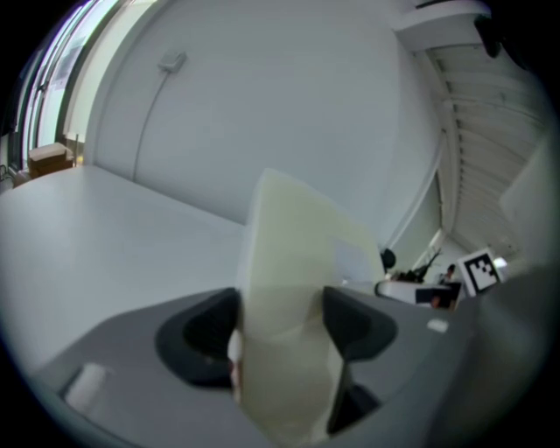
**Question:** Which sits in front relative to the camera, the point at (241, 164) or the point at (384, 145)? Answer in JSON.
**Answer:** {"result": "point at (241, 164)"}

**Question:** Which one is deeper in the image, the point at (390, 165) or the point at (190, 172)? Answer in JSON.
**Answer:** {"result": "point at (390, 165)"}

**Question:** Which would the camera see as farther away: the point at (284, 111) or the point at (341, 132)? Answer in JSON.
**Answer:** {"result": "point at (341, 132)"}

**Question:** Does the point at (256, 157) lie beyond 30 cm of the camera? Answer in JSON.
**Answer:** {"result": true}

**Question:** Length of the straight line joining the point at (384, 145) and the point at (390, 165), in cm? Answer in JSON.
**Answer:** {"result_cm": 15.9}

